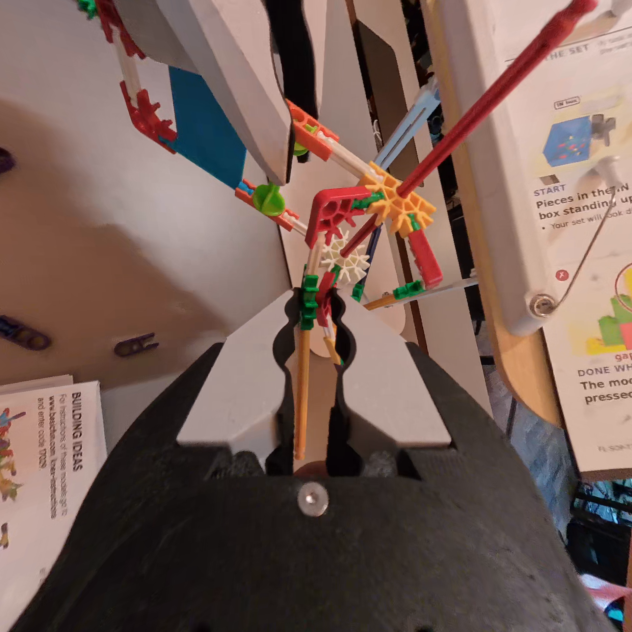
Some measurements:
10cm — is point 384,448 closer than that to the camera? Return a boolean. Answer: true
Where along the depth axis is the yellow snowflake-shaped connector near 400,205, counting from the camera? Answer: about 11.3cm
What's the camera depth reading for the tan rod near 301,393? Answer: about 14.7cm
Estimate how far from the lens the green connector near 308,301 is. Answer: about 13.1cm
